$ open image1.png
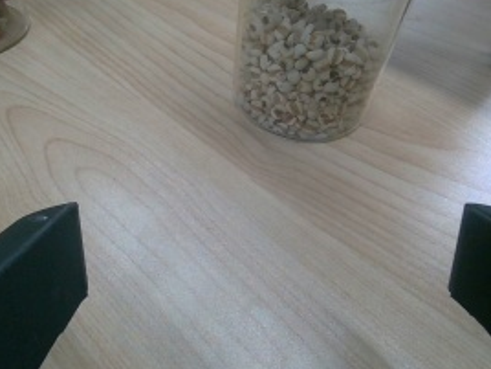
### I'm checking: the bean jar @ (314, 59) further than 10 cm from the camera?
yes

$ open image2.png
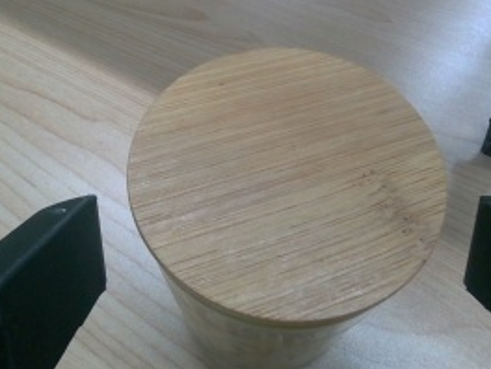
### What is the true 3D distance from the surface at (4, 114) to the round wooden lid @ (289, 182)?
roughly 18.1 cm

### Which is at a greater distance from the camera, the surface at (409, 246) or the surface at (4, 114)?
the surface at (4, 114)

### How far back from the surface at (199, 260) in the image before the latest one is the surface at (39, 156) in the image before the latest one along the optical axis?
roughly 3.2 cm

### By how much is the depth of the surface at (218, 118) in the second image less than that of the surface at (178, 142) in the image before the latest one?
11.4 cm

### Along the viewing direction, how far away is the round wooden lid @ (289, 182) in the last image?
roughly 8.4 cm

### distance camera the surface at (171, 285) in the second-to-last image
roughly 15.2 cm

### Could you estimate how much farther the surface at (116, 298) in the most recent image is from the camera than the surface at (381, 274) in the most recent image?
roughly 8.4 cm

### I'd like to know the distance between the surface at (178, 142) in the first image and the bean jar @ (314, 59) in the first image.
roughly 7.8 cm

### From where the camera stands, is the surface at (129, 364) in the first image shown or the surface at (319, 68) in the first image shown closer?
the surface at (129, 364) in the first image shown

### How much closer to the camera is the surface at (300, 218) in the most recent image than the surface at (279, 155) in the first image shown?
12.4 cm

